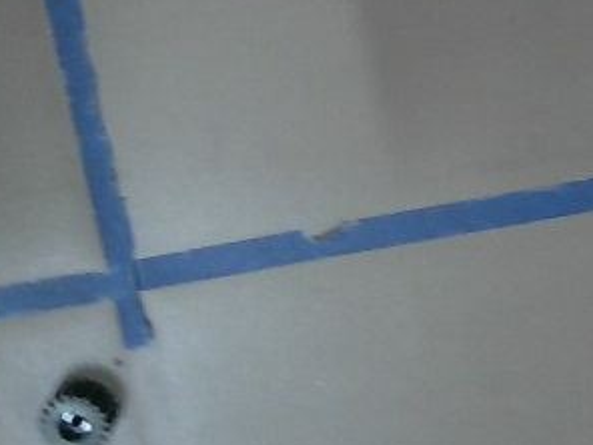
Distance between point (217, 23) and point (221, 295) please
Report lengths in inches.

3.2 inches

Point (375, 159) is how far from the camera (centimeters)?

26.9 centimeters

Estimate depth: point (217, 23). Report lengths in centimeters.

26.0 centimeters

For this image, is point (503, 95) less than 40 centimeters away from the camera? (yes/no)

yes

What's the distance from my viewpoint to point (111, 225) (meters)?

0.279 meters

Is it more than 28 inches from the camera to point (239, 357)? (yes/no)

no

